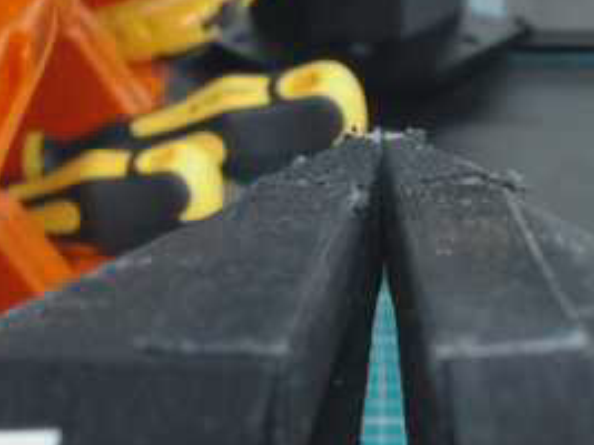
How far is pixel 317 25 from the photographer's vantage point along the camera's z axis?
2.652 feet

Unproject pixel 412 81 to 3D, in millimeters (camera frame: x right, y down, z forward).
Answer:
(64, -78, 778)

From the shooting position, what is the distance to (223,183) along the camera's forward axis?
40.6 cm

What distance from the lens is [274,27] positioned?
2.699 feet

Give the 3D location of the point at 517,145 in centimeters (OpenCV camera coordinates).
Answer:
(11.6, -4.0, 74.2)

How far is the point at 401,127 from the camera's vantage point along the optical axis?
2.494ft

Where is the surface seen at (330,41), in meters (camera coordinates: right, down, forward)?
(0.019, -0.104, 0.806)

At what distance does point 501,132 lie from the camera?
75.3cm

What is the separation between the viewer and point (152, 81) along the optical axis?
0.494 metres

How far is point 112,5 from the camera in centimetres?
51.3

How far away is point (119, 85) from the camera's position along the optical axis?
0.456 metres

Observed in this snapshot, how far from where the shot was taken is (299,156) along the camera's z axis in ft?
1.320

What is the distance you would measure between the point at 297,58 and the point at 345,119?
39.5cm
